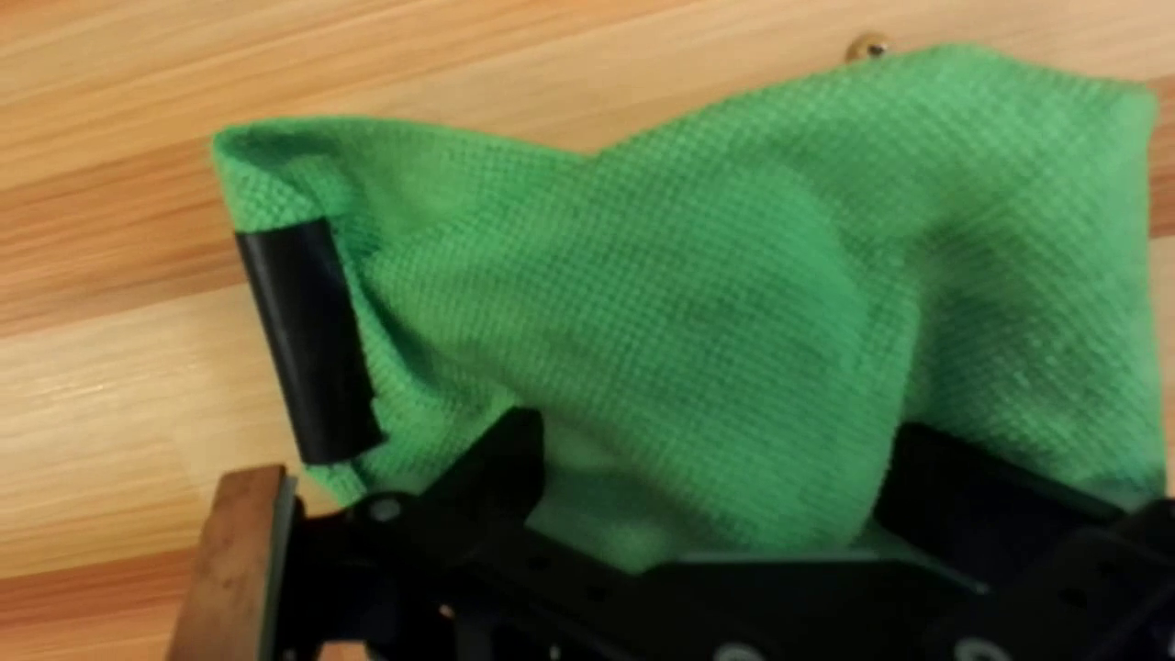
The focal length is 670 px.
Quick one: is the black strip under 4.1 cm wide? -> yes
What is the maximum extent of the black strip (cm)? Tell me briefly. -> My estimate is 5.1 cm.
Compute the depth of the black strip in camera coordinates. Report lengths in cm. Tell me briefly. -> I'd estimate 14.2 cm.
